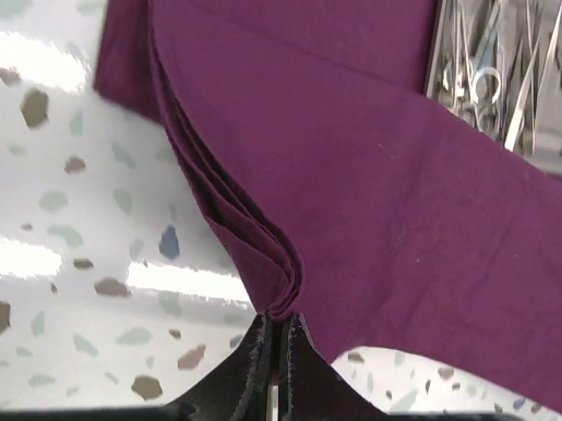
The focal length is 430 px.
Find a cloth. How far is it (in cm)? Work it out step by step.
Pixel: (366, 213)
Edges: (342, 351), (434, 16)
Span in pixels = sqrt((434 - 342)**2 + (351 - 16)**2) = 347 px
Actual span ~ 26.0 cm
Distance = focal length * actual span / span in pixels = 430 * 26.0 / 347 = 32.2 cm
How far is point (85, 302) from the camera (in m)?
0.26
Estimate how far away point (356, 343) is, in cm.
33.6
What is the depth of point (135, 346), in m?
0.27
